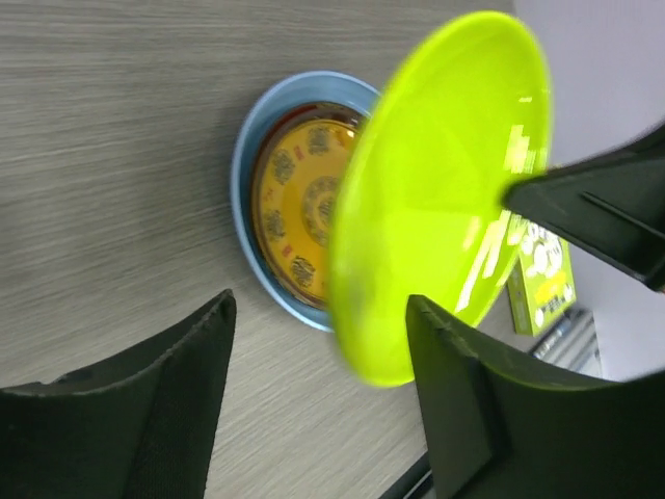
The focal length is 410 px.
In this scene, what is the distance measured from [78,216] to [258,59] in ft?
0.541

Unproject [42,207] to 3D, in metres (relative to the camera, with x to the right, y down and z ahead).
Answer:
(-0.152, -0.023, 0.211)

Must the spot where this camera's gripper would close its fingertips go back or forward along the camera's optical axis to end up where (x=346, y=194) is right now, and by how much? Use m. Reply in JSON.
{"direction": "back", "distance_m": 0.041}

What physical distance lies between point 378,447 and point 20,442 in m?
0.356

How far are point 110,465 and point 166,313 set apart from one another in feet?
0.648

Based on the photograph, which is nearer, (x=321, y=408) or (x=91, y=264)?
(x=91, y=264)

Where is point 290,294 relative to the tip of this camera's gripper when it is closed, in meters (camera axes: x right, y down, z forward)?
(-0.026, 0.011, 0.128)

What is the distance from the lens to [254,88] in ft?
0.958

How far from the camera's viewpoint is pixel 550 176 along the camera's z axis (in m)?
0.202

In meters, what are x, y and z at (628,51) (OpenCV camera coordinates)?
(0.388, -0.263, 0.531)

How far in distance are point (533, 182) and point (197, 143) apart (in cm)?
20.1

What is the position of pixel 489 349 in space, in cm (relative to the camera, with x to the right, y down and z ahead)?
(3.5, 2.2, 9.1)

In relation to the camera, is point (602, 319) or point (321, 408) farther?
point (602, 319)

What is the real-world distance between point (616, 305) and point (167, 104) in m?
0.714

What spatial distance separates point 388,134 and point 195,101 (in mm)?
181

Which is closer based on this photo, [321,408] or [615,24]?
[321,408]

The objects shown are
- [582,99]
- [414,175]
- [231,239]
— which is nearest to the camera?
[414,175]

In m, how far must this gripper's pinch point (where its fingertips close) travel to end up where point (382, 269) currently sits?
0.027

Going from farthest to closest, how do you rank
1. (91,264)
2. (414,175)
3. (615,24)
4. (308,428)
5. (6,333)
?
(615,24), (308,428), (91,264), (6,333), (414,175)

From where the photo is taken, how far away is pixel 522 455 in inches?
2.57

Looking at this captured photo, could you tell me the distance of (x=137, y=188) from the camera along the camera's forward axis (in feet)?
0.790

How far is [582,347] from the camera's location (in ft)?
2.140

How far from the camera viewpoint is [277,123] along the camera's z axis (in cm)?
27.7

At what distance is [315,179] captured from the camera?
304 mm

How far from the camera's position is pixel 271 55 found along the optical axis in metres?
0.302

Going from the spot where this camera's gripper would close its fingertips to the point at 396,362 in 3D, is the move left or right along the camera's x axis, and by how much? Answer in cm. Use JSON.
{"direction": "right", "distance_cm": 2.9}

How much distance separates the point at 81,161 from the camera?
22.3 cm
